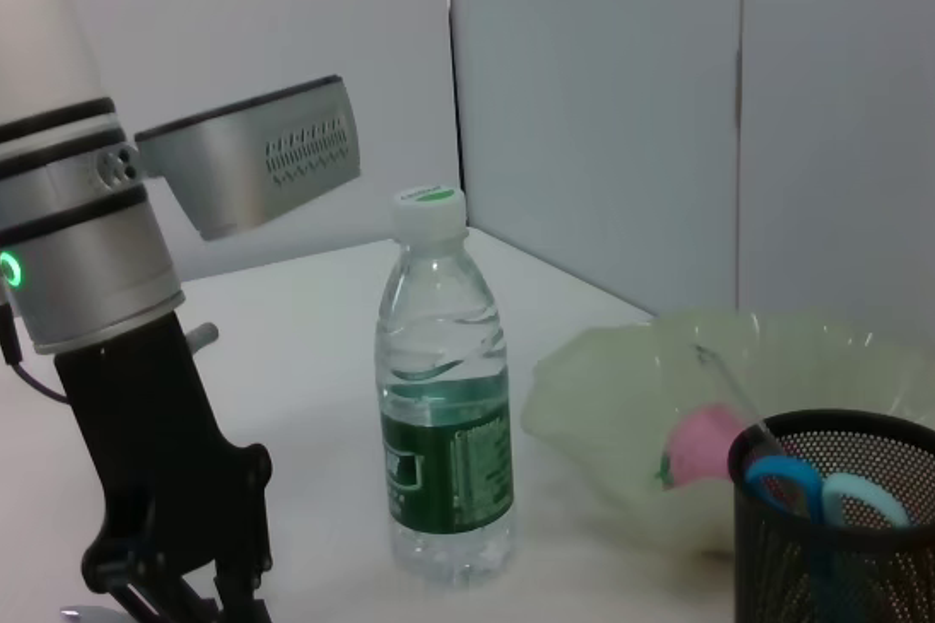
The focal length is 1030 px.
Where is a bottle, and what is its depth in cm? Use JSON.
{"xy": [447, 396], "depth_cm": 44.3}
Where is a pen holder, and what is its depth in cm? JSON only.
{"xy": [848, 548], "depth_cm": 32.3}
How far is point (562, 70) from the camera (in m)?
0.81
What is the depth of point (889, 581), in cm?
32.5
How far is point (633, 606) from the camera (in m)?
0.45
